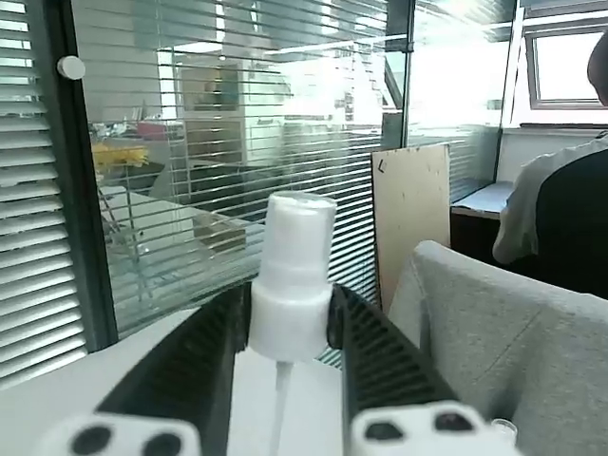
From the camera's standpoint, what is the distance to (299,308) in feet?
0.408

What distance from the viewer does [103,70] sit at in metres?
0.676

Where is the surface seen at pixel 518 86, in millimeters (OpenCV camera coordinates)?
(1109, -681, 2187)

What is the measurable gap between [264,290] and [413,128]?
1.427 metres

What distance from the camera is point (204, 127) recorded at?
83.4 centimetres

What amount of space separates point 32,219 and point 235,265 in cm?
41.9

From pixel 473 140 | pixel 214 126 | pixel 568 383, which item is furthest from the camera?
pixel 473 140

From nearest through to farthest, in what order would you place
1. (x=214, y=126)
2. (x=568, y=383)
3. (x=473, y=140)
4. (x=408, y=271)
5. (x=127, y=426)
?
(x=127, y=426), (x=568, y=383), (x=408, y=271), (x=214, y=126), (x=473, y=140)

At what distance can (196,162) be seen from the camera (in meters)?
0.833

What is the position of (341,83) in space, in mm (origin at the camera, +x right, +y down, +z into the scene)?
(112, -361, 1123)

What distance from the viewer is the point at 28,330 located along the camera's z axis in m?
0.634

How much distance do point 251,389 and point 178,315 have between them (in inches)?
10.18

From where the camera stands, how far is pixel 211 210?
87.9cm

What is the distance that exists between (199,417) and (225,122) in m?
0.834

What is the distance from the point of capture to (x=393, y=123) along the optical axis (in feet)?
4.454

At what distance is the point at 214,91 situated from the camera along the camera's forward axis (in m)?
0.839

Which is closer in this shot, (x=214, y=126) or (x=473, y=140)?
(x=214, y=126)

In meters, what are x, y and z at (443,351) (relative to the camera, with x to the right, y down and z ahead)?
(0.188, 0.169, 0.563)

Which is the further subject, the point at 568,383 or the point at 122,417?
the point at 568,383

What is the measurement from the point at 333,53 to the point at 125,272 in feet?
2.386

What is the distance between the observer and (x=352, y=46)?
3.765 ft

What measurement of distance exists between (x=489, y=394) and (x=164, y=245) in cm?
58.3

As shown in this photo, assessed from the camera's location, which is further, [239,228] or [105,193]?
[239,228]
